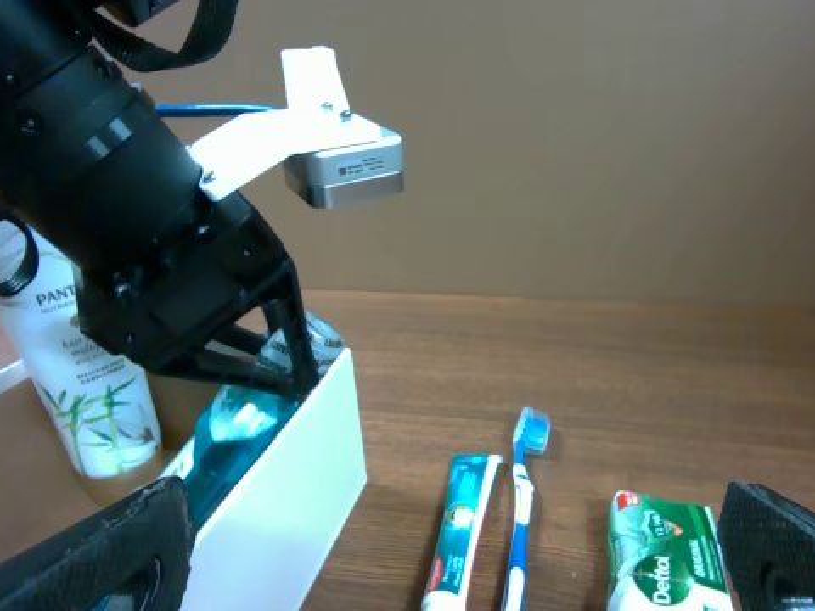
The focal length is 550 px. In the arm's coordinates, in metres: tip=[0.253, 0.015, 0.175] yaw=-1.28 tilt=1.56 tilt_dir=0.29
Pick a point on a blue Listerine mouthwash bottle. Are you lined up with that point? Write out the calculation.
Blue Listerine mouthwash bottle: at (247, 414)
Spot straight below the gripper: below the image
Error right in the image ~ -0.104 m
Error up in the image ~ 0.134 m
Image right, in the arm's axes = (cos(yaw), sin(yaw)) = (cos(-1.28), sin(-1.28)) = (0.287, -0.958)
Image up, in the arm's axes = (-sin(yaw), cos(yaw)) = (0.958, 0.287)
Move = error right * image right + error up * image up = -0.104 * (0.287, -0.958) + 0.134 * (0.958, 0.287) = (0.099, 0.138) m
Goal = tip + move = (0.253, 0.015) + (0.099, 0.138) = (0.352, 0.153) m
Length of the move = sqrt(0.099**2 + 0.138**2) = 0.170 m
Lined up (within 0.02 m)? 0.170 >= 0.02, so no
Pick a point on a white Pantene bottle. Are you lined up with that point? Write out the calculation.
White Pantene bottle: at (89, 381)
Spot straight below the gripper: below the image
Error right in the image ~ -0.219 m
Error up in the image ~ 0.190 m
Image right, in the arm's axes = (cos(yaw), sin(yaw)) = (cos(-1.28), sin(-1.28)) = (0.287, -0.958)
Image up, in the arm's axes = (-sin(yaw), cos(yaw)) = (0.958, 0.287)
Move = error right * image right + error up * image up = -0.219 * (0.287, -0.958) + 0.190 * (0.958, 0.287) = (0.119, 0.264) m
Goal = tip + move = (0.253, 0.015) + (0.119, 0.264) = (0.372, 0.279) m
Length of the move = sqrt(0.119**2 + 0.264**2) = 0.290 m
Lined up (within 0.02 m)? 0.290 >= 0.02, so no
